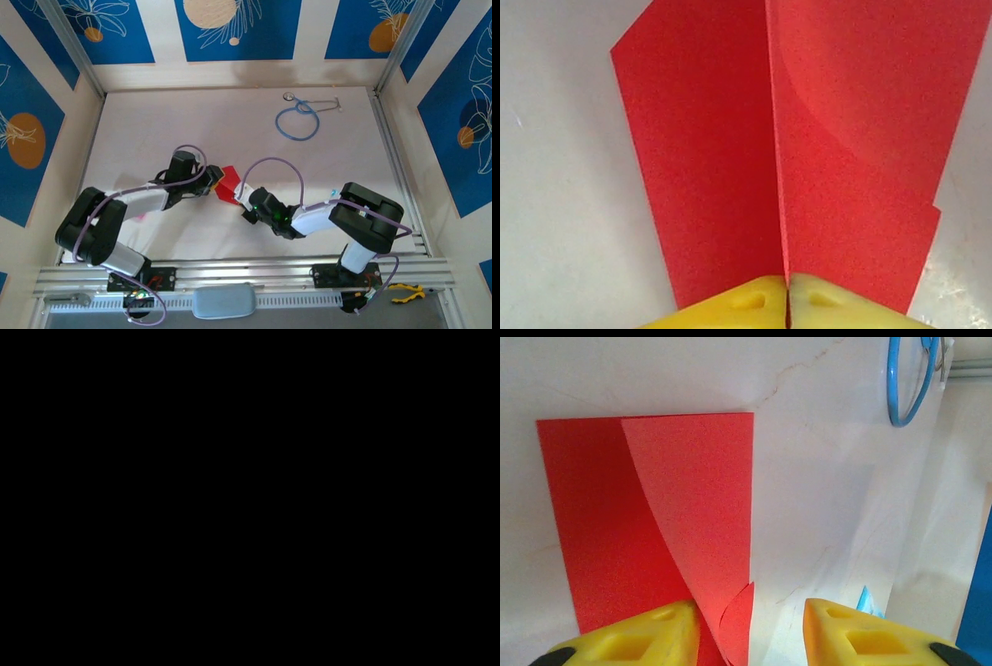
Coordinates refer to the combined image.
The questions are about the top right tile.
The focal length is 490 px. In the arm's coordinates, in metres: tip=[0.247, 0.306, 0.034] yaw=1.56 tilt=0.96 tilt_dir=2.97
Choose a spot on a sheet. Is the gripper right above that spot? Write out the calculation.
Sheet: at (865, 65)
Spot straight below the gripper: (765, 313)
Gap right in the picture ≈ 0.028 m
Gap up in the picture ≈ 0.071 m
Picture right, in the arm's axes = (cos(yaw), sin(yaw)) = (cos(1.56), sin(1.56)) = (0.011, 1.000)
Picture up, in the arm's axes = (-sin(yaw), cos(yaw)) = (-1.000, 0.011)
Move = gap right × picture right + gap up × picture up = 0.028 × (0.011, 1.000) + 0.071 × (-1.000, 0.011) = (-0.071, 0.029) m
Goal = tip + move = (0.247, 0.306) + (-0.071, 0.029) = (0.176, 0.335) m
Distance to move = √((-0.071)² + 0.029²) = 0.077 m
Lined up (within 0.02 m)? 0.077 ≥ 0.02, so no
